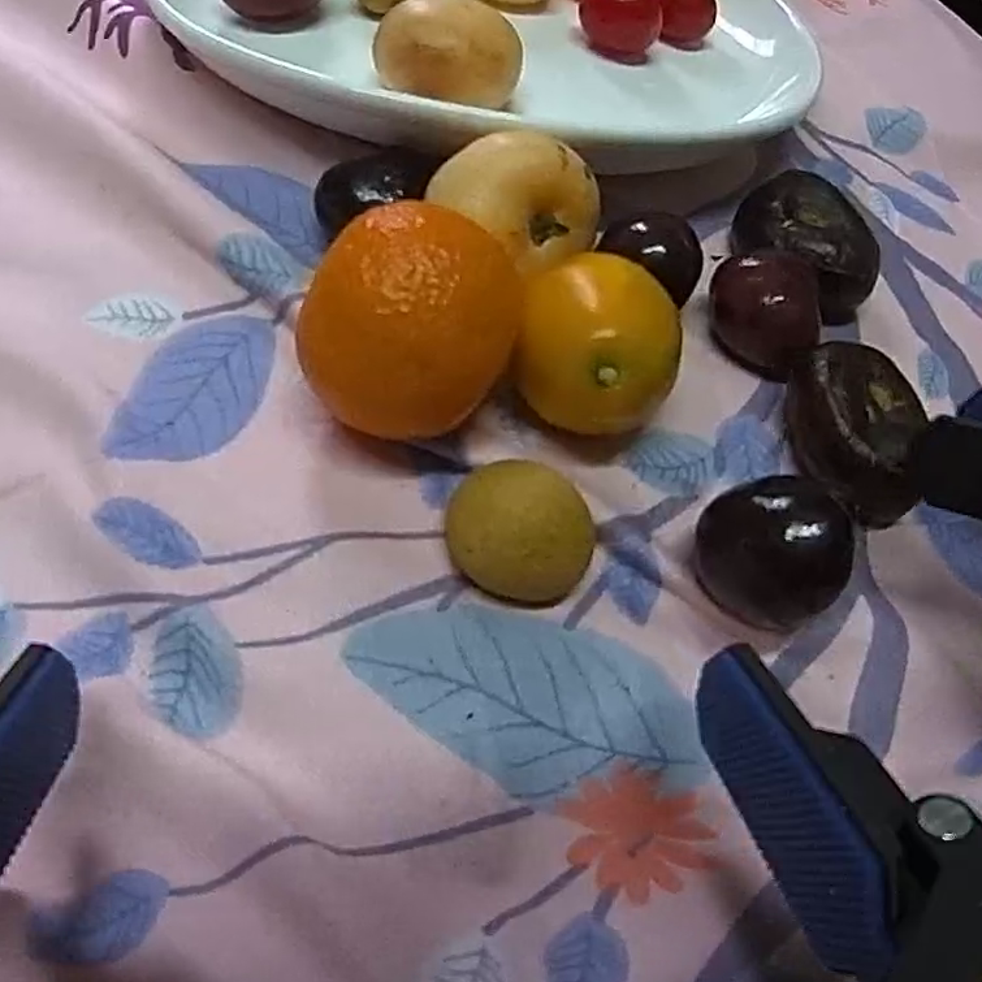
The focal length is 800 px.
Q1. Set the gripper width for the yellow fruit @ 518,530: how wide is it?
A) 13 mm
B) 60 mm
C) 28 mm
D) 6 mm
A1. C

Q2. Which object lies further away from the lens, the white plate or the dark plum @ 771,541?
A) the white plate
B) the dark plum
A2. A

